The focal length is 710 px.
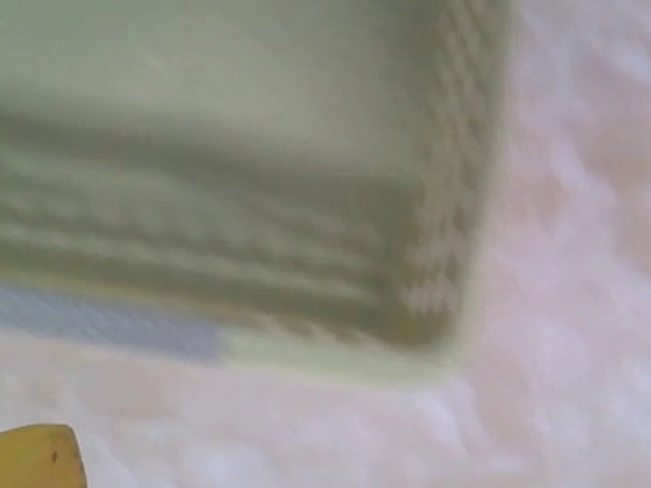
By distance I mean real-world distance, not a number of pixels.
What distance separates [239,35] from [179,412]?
0.481 ft

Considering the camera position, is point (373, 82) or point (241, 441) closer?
point (241, 441)

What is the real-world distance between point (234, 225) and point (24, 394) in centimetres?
9.5

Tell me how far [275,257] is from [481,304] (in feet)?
0.268

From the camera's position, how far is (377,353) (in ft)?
0.628

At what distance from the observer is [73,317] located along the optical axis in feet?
0.618

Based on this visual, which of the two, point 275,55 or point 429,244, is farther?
point 275,55

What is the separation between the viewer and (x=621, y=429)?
0.271 metres

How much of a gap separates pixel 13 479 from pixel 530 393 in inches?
8.75

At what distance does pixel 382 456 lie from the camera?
0.265 meters

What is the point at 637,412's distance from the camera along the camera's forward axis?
0.272 m

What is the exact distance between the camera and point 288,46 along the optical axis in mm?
284

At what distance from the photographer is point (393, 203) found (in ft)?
0.913

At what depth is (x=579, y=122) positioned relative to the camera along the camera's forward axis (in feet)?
0.945

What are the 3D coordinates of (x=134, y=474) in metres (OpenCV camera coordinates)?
(-0.067, 0.081, 0.260)

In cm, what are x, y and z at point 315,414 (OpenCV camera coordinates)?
(-0.3, 6.2, 26.6)

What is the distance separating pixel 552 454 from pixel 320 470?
8.8 cm

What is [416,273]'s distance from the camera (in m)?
0.263

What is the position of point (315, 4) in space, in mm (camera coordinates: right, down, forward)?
(-4, -98, 286)

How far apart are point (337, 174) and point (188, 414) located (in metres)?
0.105
